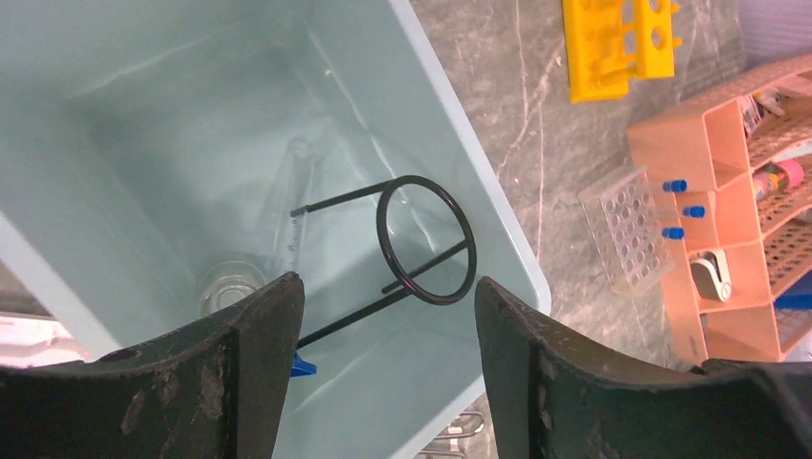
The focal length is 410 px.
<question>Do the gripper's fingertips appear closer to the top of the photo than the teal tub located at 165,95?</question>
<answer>Nope.</answer>
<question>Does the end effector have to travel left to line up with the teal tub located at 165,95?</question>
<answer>Yep.</answer>
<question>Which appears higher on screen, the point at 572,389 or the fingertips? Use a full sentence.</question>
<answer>The fingertips are higher in the photo.</answer>
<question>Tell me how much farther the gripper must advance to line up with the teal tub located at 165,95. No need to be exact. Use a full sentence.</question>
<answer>Looking down the gripper's axis, the fingertips are behind the teal tub located at 165,95 by 0.18 metres.</answer>
